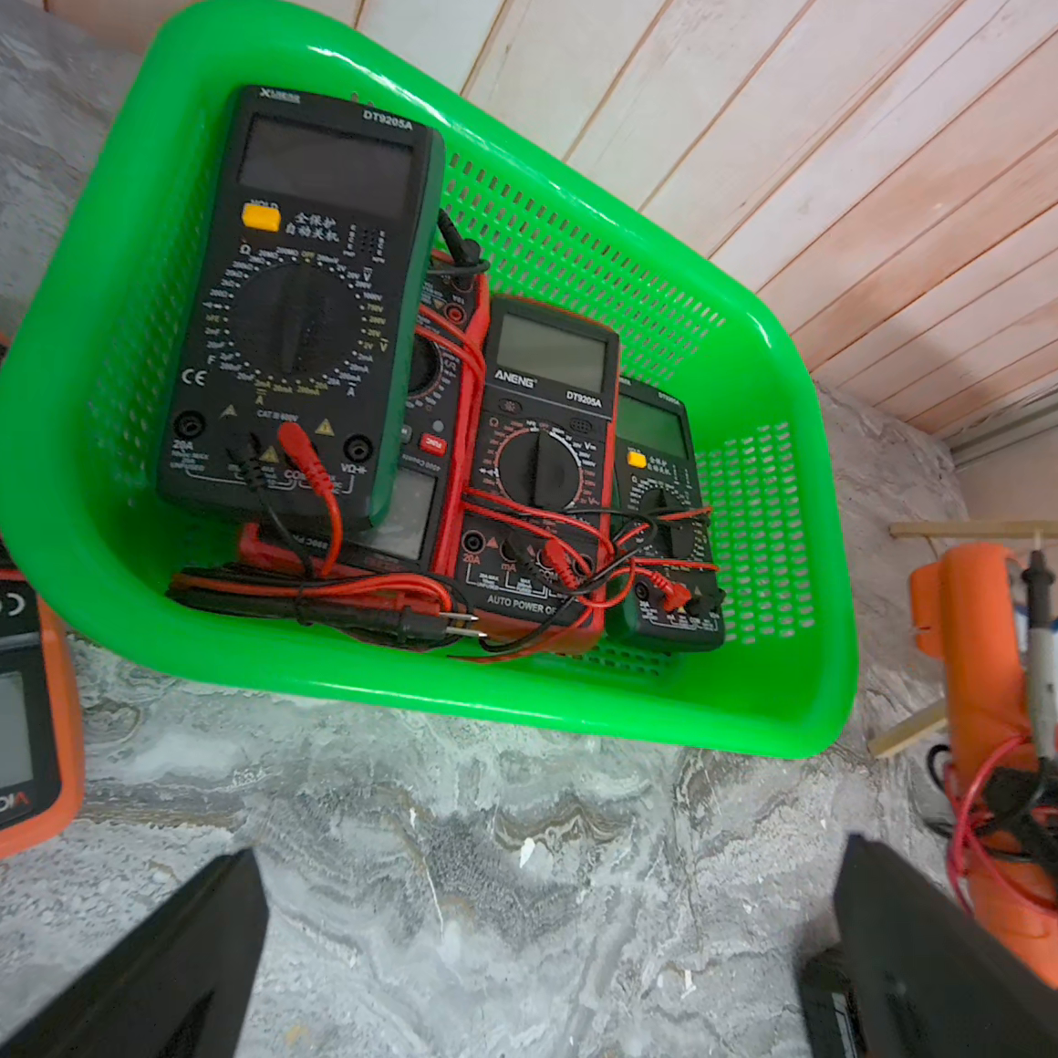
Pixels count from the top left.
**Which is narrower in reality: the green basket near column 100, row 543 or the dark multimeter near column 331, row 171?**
The dark multimeter

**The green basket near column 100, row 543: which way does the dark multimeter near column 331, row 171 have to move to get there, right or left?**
Left

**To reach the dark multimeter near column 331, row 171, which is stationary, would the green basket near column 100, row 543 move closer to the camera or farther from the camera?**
Farther

